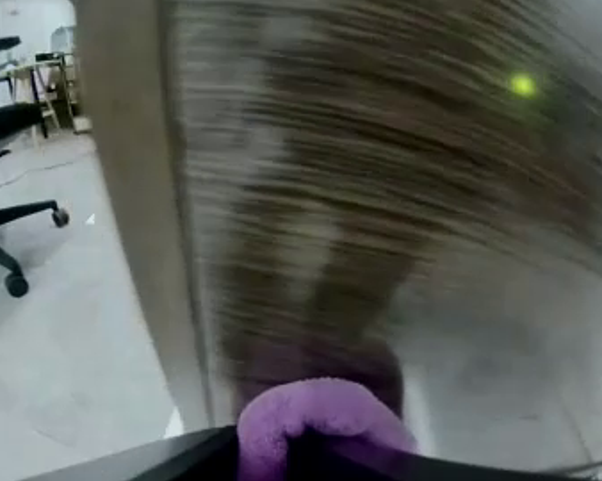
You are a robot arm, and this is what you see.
depth order the surface at (57,346) vs the surface at (34,122) - farther = The surface at (34,122)
depth order the surface at (72,399) vs the surface at (32,307) - farther = The surface at (32,307)
depth order the surface at (43,332) vs the surface at (50,264) - farther = The surface at (50,264)
camera range to the surface at (4,342) = 0.369 m
